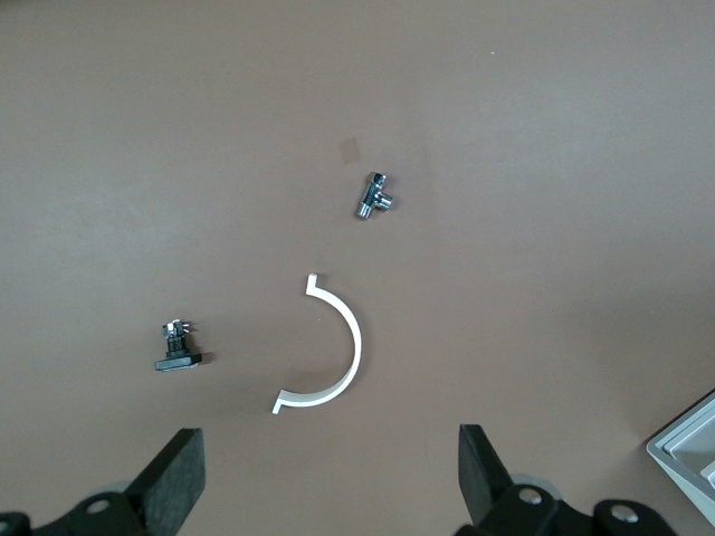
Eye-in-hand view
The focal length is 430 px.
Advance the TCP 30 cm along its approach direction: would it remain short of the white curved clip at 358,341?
yes
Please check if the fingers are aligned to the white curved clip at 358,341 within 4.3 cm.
no
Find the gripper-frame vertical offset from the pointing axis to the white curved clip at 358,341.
6.2 cm down
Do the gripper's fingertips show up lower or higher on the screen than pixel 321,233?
lower
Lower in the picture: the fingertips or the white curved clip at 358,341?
the fingertips
